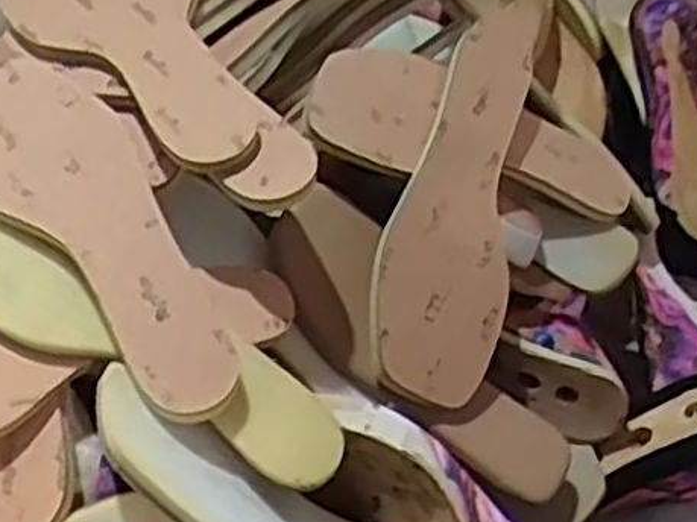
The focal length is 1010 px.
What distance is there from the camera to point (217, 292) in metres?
0.557

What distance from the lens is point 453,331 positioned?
595 mm

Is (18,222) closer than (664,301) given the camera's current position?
Yes

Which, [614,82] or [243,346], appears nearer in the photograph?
[243,346]

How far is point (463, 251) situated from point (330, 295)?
0.280ft

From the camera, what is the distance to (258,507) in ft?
1.706

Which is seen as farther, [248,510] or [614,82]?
[614,82]

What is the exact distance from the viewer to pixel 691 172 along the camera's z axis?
0.773 meters

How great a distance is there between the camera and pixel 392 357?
23.05 inches

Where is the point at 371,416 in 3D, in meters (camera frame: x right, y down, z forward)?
(0.013, 0.086, 0.556)

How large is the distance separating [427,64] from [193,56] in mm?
156

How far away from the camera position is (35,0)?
63.4 cm

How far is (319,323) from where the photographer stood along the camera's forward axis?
0.589 metres

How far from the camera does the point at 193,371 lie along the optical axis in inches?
19.95

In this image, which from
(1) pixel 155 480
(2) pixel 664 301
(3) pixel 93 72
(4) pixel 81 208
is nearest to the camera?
(1) pixel 155 480

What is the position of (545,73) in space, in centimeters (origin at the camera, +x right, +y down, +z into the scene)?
(16.2, -15.4, 82.7)

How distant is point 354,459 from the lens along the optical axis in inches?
22.72

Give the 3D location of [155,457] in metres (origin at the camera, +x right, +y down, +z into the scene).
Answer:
(-0.093, 0.095, 0.490)

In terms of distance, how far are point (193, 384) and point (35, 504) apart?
0.317ft

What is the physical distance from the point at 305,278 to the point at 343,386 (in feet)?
0.225

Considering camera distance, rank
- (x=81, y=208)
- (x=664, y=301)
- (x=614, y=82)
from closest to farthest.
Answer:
(x=81, y=208), (x=664, y=301), (x=614, y=82)

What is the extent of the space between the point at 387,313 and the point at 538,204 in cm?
14.7

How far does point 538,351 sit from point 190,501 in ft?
0.859
